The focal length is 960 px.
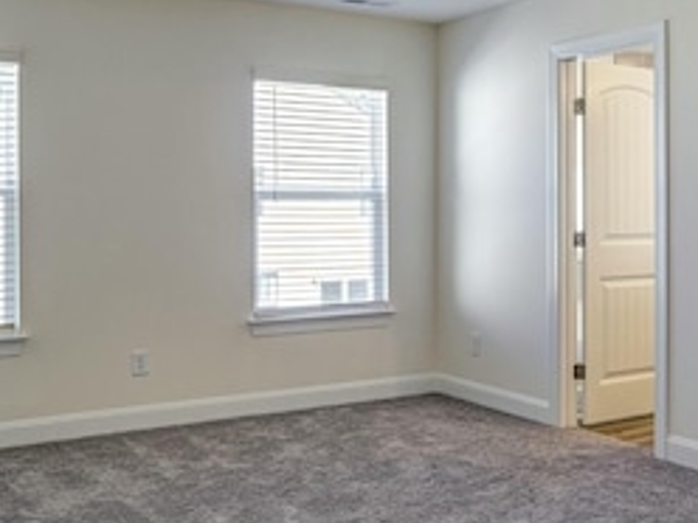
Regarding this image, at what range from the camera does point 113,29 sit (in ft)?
17.2

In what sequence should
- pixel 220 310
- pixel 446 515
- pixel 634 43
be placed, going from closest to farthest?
pixel 446 515
pixel 634 43
pixel 220 310

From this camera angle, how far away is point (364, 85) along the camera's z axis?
593 cm

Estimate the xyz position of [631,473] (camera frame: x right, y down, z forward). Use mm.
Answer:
(1281, 956, 4300)

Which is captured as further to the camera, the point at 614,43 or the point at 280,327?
the point at 280,327

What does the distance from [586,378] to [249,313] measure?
6.42 feet

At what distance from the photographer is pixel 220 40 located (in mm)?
5515

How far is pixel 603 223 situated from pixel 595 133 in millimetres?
509

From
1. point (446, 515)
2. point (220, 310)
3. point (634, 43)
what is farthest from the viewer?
point (220, 310)

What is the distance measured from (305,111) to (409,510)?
2.72 m

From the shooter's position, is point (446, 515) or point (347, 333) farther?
point (347, 333)

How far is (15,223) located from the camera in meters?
5.08

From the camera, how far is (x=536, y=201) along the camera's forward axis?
17.5ft

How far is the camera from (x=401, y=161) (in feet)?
20.0

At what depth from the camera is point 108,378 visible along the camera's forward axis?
5.36 m

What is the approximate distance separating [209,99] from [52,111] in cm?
83

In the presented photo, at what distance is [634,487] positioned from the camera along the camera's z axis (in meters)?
4.09

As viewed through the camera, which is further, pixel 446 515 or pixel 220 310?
pixel 220 310

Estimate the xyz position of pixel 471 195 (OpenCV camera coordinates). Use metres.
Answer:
(0.76, -0.41, 5.88)

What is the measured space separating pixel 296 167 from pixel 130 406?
5.31 feet

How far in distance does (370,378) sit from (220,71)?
2063 mm

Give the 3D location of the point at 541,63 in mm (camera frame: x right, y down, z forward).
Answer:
(1078, -1107, 5229)

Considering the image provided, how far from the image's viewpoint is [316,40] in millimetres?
5781
